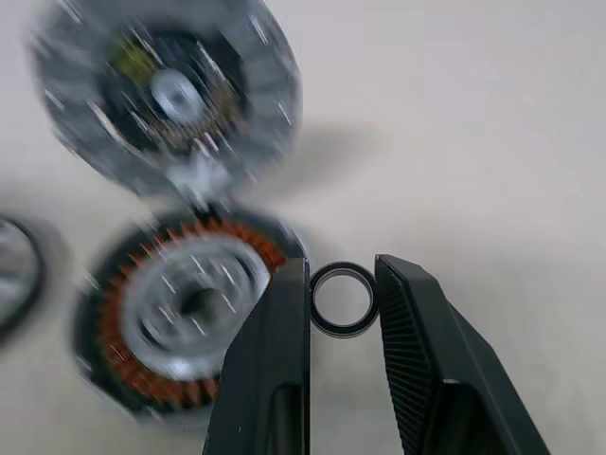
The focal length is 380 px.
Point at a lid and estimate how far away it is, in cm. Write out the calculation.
Pixel: (175, 99)
Endpoints: (44, 102), (297, 102)
Apparent size = 297 - 44 = 253 px
Physical size: about 9.5 cm
Distance = focal length * physical size / apparent size = 380 * 9.5 / 253 = 14.3 cm
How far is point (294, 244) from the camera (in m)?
0.158
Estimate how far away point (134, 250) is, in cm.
16.4
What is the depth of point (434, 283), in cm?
7.6
